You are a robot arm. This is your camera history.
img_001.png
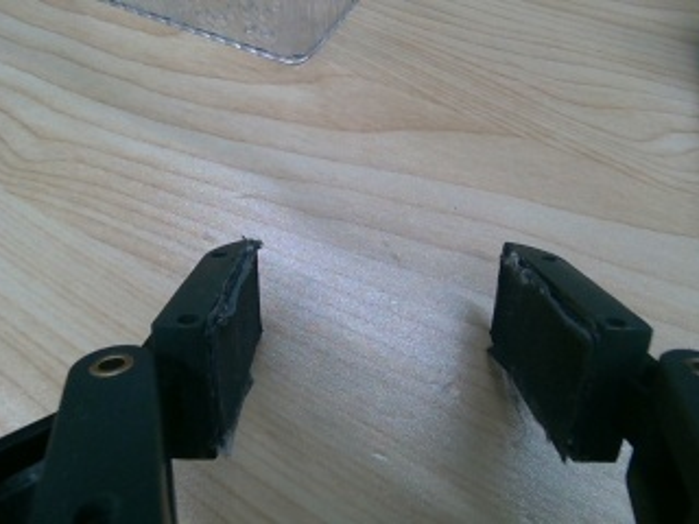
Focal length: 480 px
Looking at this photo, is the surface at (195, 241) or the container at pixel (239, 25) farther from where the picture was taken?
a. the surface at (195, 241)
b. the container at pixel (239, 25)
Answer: b
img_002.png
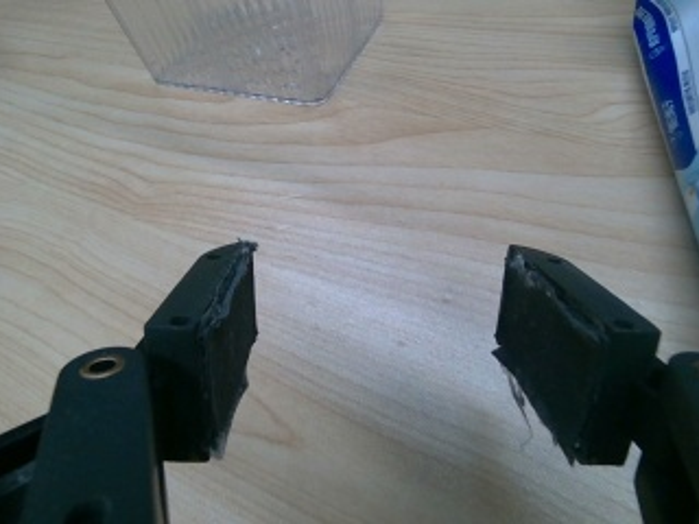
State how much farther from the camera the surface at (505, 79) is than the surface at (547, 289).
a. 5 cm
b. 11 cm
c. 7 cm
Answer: b
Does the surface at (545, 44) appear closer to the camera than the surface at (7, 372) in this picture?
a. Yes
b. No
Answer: b
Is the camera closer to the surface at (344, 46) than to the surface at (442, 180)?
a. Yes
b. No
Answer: b
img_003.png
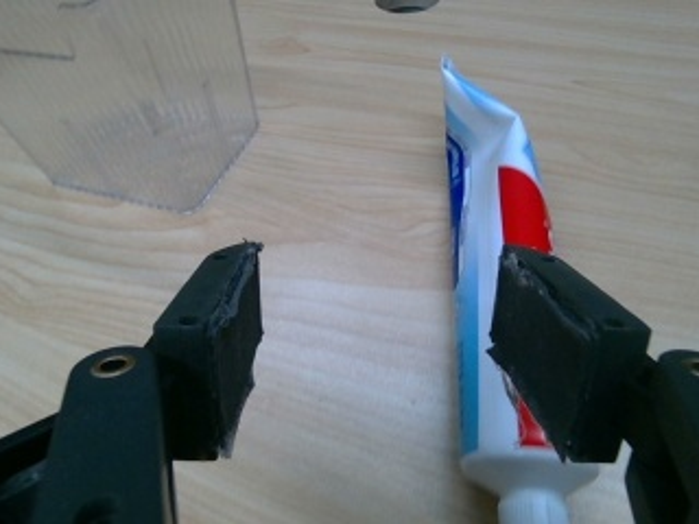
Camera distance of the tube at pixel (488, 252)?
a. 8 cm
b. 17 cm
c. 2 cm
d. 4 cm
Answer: b
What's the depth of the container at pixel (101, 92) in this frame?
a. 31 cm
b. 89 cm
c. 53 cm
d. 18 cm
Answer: d
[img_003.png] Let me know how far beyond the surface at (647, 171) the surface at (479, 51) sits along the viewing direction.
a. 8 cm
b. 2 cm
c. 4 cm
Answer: a
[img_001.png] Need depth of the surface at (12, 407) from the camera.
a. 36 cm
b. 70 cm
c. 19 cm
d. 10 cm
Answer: d
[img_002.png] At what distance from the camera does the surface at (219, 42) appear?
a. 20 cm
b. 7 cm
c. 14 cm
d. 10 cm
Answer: a
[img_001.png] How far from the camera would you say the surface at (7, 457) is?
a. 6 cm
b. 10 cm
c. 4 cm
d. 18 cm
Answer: a
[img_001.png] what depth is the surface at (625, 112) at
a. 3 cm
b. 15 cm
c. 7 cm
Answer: b
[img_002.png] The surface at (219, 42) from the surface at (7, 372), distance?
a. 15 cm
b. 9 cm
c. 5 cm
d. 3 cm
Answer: a
